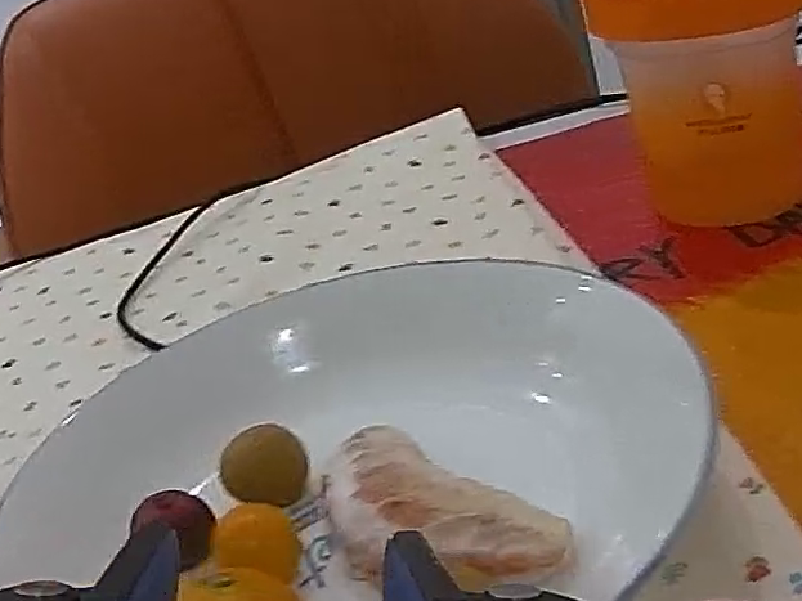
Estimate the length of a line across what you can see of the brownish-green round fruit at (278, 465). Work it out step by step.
True size ≈ 2.7 cm
Endpoints: (222, 458), (309, 470)
Size in pixels = √((309 − 222)² + (470 − 458)²) = 88 px
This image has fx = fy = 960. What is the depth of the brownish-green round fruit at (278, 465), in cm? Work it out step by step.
Depth = focal length × true size ÷ size in pixels = 960 × 2.7 ÷ 88 = 29.5 cm
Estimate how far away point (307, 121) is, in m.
0.765
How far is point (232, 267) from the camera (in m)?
0.492
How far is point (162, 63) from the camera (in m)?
0.720
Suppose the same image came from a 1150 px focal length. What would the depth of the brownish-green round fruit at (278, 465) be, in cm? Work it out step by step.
Depth = focal length × true size ÷ size in pixels = 1150 × 2.7 ÷ 88 = 35.3 cm
